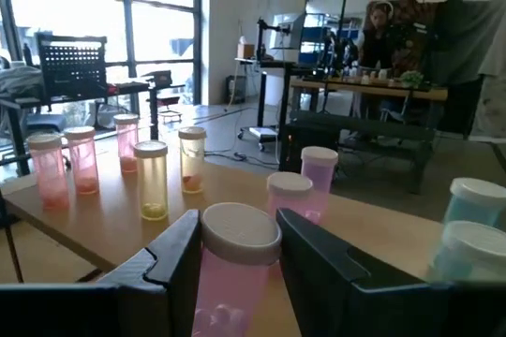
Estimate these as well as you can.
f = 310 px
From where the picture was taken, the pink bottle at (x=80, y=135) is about 27 cm away.
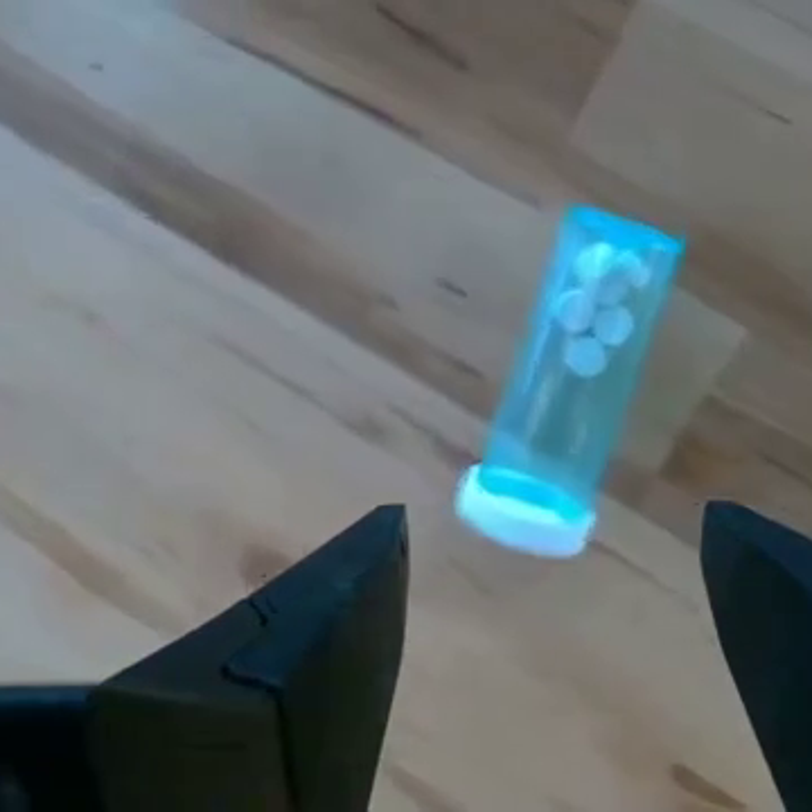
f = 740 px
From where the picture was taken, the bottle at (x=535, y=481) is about 15 cm away.
